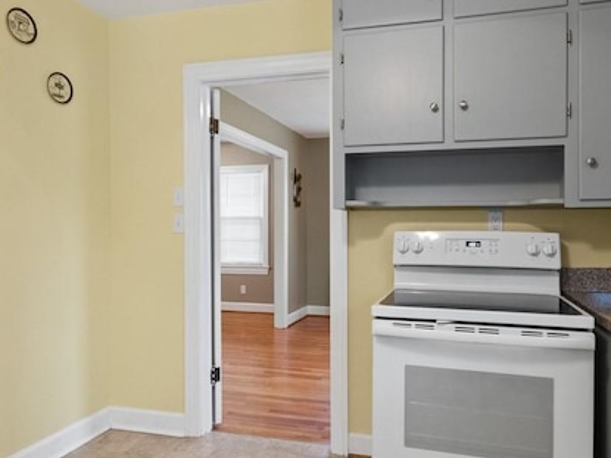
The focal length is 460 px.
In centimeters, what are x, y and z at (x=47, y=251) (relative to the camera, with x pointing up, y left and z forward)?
(-11, 131, 244)

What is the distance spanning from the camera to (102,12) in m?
2.73

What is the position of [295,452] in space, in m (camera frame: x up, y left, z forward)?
(-1.18, 0.05, 2.41)

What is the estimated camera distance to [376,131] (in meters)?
2.05

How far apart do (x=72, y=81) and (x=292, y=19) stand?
1234 mm

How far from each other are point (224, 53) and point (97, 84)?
2.54ft

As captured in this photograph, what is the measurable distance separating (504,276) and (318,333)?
3269mm

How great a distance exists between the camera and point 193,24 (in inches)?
105

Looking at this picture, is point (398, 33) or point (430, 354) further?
point (398, 33)

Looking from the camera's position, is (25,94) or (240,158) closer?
(25,94)

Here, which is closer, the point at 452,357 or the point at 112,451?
the point at 452,357

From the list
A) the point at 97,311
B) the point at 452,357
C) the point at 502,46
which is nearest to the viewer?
the point at 452,357

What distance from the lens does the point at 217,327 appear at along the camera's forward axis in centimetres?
284

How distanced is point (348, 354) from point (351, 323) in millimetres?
163

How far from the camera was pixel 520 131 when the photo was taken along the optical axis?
1.86 m

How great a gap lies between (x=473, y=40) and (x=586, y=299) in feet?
3.88

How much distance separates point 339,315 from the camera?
2396 mm

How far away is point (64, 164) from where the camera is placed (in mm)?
2534

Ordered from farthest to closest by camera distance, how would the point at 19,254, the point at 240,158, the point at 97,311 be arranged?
the point at 240,158 > the point at 97,311 > the point at 19,254

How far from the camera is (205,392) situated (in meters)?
2.68

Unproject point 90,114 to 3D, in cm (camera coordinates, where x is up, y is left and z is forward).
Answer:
(65, 121, 270)

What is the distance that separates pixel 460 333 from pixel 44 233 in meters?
2.07

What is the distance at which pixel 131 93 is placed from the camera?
2.78m
